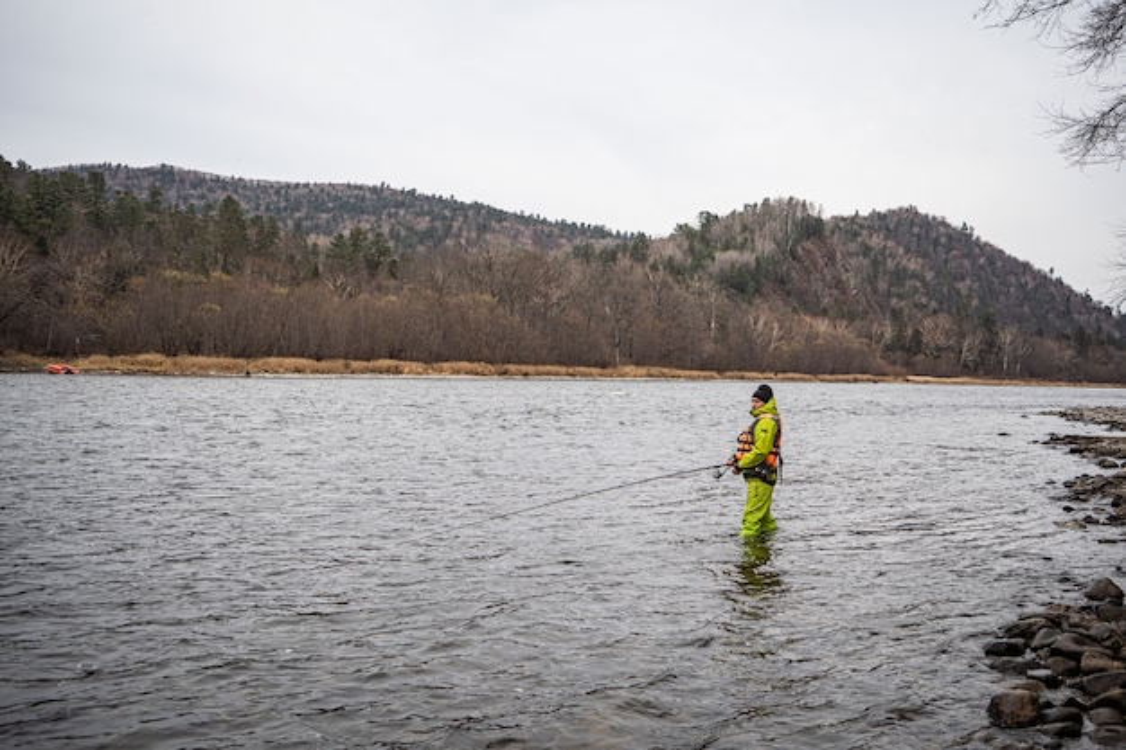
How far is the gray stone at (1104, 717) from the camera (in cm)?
660.9
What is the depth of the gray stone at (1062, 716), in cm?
663.3
